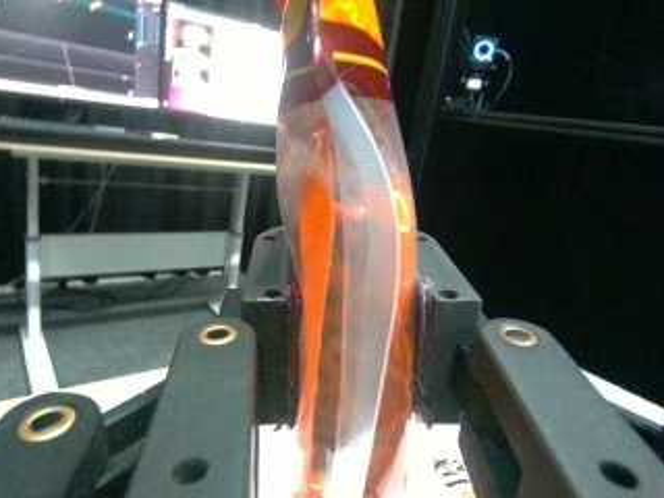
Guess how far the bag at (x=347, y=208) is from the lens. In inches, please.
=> About 3.0 inches.
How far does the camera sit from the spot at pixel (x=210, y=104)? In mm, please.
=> Depth: 1607 millimetres.
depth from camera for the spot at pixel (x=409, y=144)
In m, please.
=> Roughly 1.553 metres.
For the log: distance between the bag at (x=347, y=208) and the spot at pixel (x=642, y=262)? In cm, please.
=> Straight line: 125.4 centimetres.
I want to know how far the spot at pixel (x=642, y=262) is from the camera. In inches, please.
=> Close to 43.4 inches.
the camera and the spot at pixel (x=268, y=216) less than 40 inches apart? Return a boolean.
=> False
